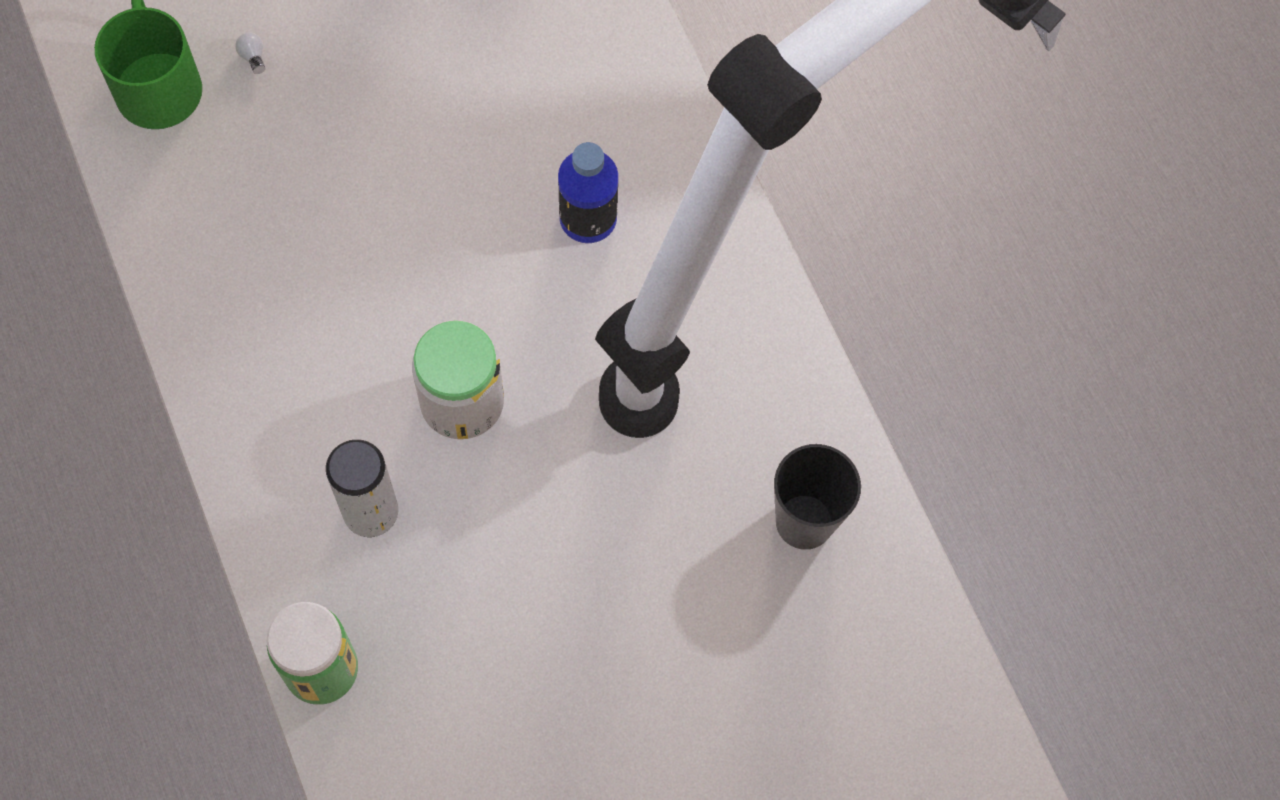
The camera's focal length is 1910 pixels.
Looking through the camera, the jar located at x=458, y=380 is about 1.7m away.
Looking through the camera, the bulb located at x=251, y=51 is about 2.0m away.
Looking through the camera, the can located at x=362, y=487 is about 1.7m away.
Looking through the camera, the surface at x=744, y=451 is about 1.8m away.
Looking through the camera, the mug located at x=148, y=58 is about 2.0m away.
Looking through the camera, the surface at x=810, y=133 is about 3.0m away.
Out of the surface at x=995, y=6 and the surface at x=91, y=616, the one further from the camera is the surface at x=91, y=616.
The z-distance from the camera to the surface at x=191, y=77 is 1.9m.
